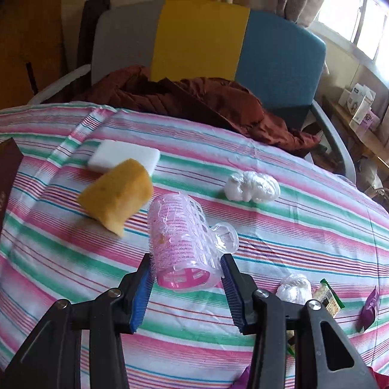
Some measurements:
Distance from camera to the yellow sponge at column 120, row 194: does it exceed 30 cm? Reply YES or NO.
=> NO
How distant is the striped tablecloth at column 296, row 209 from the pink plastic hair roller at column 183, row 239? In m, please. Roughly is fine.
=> 0.23 m
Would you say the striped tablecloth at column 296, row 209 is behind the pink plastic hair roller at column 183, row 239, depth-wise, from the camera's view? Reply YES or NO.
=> YES
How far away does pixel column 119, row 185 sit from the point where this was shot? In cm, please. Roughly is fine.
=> 18 cm
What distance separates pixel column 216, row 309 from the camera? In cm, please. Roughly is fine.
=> 17 cm
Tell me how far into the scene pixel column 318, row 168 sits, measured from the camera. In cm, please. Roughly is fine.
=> 34 cm
